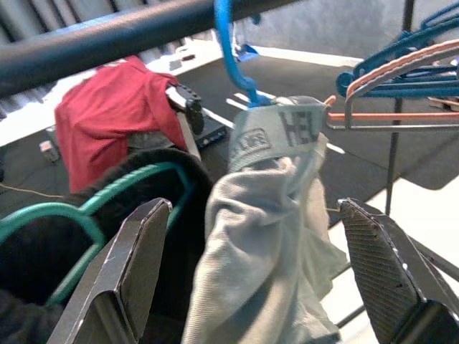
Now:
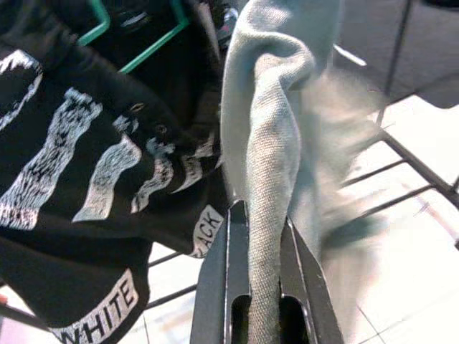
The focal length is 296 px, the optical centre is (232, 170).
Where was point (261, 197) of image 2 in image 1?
moved
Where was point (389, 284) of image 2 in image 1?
out of view
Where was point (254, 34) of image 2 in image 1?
moved
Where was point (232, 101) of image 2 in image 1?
moved
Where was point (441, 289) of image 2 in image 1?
out of view
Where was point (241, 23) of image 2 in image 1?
moved
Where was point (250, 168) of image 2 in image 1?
moved
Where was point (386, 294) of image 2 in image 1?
out of view
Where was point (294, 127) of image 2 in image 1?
moved
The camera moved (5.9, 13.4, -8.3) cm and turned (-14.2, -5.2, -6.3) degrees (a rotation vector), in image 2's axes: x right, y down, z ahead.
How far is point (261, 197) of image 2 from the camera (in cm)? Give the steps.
Same point in image 1: it moved, so can't triangulate
Depth by eye ≈ 7.8 cm
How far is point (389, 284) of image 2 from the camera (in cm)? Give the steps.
Same point in image 1: out of view, so can't triangulate
Depth by eye ≈ 75.8 cm
